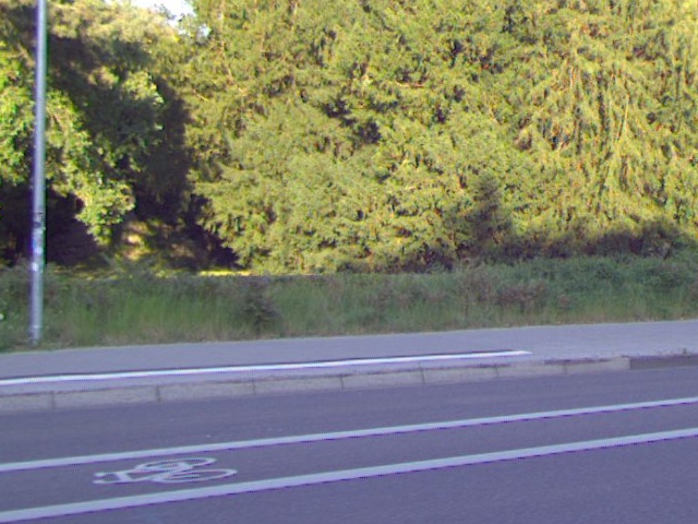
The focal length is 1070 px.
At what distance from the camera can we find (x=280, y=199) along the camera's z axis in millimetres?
44715

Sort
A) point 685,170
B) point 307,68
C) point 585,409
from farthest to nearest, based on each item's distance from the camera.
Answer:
point 307,68, point 685,170, point 585,409

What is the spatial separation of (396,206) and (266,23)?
10134mm

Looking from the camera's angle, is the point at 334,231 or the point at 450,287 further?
the point at 334,231

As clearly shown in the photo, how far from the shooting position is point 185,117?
4911 cm

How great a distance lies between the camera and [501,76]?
40.8 meters

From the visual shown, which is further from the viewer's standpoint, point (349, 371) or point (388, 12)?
point (388, 12)

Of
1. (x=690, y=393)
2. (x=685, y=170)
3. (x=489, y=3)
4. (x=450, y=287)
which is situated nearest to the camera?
(x=690, y=393)

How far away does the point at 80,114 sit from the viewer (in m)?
45.4

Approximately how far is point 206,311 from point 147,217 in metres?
56.1

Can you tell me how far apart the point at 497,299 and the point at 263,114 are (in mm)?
29486

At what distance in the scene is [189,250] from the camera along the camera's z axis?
2726 inches

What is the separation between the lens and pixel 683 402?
31.9 feet

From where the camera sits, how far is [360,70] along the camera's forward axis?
1607 inches

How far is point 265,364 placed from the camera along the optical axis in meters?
12.5

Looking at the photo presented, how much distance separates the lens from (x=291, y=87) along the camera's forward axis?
157 feet

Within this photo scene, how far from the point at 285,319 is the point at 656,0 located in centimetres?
2812

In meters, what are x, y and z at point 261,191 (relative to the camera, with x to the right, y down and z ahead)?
(-3.53, -2.84, 45.41)

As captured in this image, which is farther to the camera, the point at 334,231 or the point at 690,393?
the point at 334,231

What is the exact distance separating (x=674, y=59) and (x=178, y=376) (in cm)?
3299

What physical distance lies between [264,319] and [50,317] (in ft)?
9.98

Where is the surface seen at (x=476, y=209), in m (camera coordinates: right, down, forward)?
(4.72, -1.87, 39.25)

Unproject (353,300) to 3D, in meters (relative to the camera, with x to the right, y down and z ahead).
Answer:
(0.13, 0.62, 17.97)
